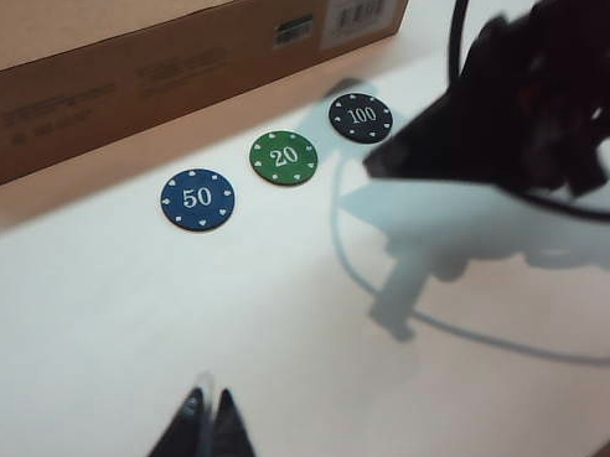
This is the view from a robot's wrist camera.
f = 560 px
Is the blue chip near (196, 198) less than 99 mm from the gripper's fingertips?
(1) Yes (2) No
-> (2)
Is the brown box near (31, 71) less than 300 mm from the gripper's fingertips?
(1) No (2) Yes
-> (2)
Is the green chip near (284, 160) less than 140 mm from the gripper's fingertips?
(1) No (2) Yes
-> (1)
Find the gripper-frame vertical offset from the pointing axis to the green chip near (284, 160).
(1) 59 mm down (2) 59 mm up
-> (1)
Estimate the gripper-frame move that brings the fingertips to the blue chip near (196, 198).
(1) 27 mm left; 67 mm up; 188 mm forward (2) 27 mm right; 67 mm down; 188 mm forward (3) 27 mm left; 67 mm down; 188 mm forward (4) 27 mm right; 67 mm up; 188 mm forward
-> (3)
